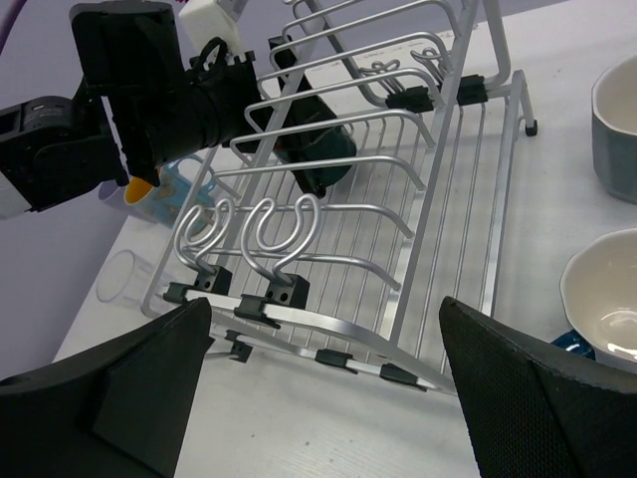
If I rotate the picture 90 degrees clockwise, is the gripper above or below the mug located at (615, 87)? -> above
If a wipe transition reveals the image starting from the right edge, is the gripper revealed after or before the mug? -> after
